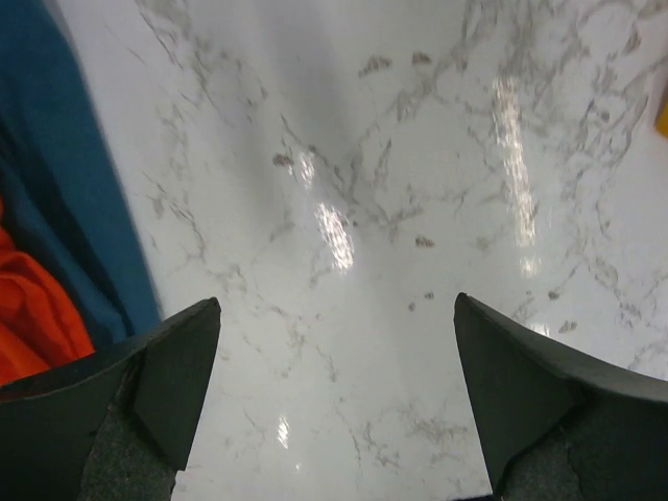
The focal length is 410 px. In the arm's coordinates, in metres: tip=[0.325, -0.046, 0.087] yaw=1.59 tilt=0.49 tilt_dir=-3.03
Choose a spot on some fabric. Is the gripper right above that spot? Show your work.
Fabric: at (68, 218)
Going straight down, the gripper lands at: (343, 231)
Error right in the image ~ -0.144 m
Error up in the image ~ 0.010 m
Image right, in the arm's axes = (cos(yaw), sin(yaw)) = (cos(1.59), sin(1.59)) = (-0.019, 1.000)
Image up, in the arm's axes = (-sin(yaw), cos(yaw)) = (-1.000, -0.019)
Move = error right * image right + error up * image up = -0.144 * (-0.019, 1.000) + 0.010 * (-1.000, -0.019) = (-0.007, -0.144) m
New position = tip + move = (0.325, -0.046) + (-0.007, -0.144) = (0.318, -0.190) m
Distance to move = sqrt((-0.007)**2 + (-0.144)**2) = 0.144 m
Lined up (within 0.02 m)? 0.144 >= 0.02, so no
